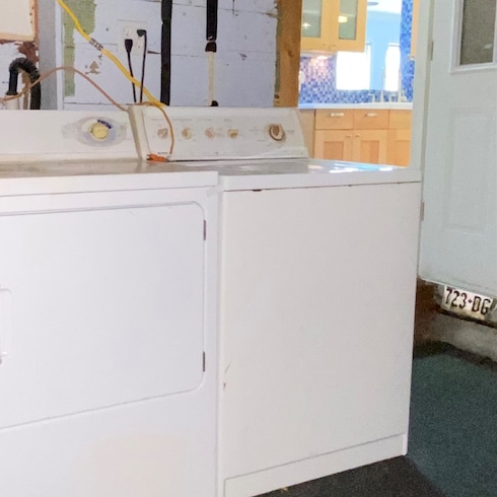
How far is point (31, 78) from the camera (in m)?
2.098
